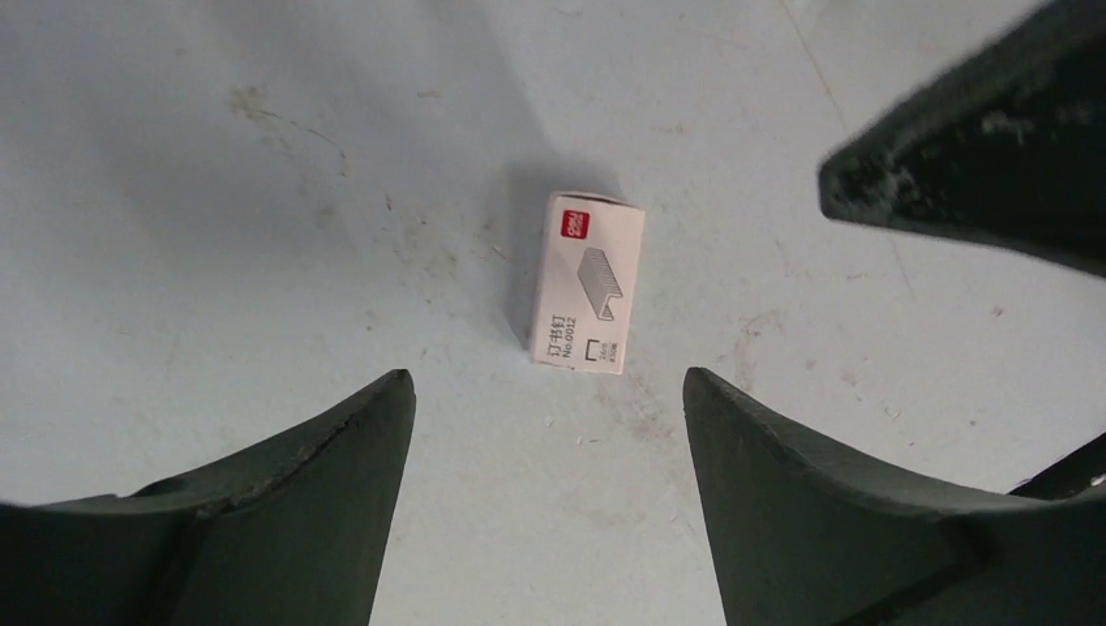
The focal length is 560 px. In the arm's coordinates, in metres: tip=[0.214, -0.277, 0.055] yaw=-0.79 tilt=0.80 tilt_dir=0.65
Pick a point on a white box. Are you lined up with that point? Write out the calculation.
White box: pixel (590, 281)
Spot straight below the gripper: (536, 361)
Offset right in the image ≈ 0.017 m
Offset up in the image ≈ 0.026 m
Image right, in the arm's axes = (cos(yaw), sin(yaw)) = (cos(-0.79), sin(-0.79)) = (0.704, -0.710)
Image up, in the arm's axes = (-sin(yaw), cos(yaw)) = (0.710, 0.704)
Move = offset right · image right + offset up · image up = 0.017 · (0.704, -0.710) + 0.026 · (0.710, 0.704) = (0.030, 0.006) m
Target = tip + move = (0.214, -0.277) + (0.030, 0.006) = (0.244, -0.271) m
Distance to move = √(0.030² + 0.006²) = 0.031 m
Lined up (within 0.02 m)? 0.031 ≥ 0.02, so no
